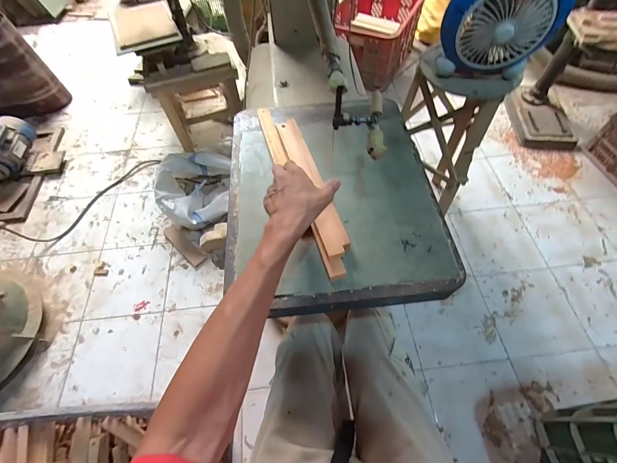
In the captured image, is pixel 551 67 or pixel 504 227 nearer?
pixel 504 227

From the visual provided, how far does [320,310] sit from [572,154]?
179.3 cm

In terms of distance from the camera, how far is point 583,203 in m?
1.36

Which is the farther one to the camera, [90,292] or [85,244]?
[85,244]

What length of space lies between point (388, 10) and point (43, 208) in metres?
2.34

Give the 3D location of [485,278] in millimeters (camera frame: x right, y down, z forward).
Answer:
(683, 180, 1149)

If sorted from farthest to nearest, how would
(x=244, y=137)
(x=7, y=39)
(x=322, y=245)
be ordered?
(x=7, y=39), (x=244, y=137), (x=322, y=245)

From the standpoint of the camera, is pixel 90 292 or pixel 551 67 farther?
pixel 551 67

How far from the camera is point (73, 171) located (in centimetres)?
152.8

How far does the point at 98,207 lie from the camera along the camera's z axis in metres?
1.41

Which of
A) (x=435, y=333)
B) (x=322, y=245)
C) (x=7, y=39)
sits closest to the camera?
(x=322, y=245)

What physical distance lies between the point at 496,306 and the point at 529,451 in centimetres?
43.0

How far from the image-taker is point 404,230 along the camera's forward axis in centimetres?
48.9

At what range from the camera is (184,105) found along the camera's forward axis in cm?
173.8

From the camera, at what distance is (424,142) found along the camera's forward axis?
147.7cm

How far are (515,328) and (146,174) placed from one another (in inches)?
67.04

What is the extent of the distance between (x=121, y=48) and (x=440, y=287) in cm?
135.1

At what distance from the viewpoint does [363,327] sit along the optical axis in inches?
22.73

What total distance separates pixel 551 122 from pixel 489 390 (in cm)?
144.1

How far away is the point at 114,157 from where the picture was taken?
5.188 ft

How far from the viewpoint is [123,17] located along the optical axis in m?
1.22

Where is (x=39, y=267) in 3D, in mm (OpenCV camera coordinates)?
(-1138, 151, 1262)

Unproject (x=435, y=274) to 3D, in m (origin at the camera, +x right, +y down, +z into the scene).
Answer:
(0.188, 0.064, 0.445)
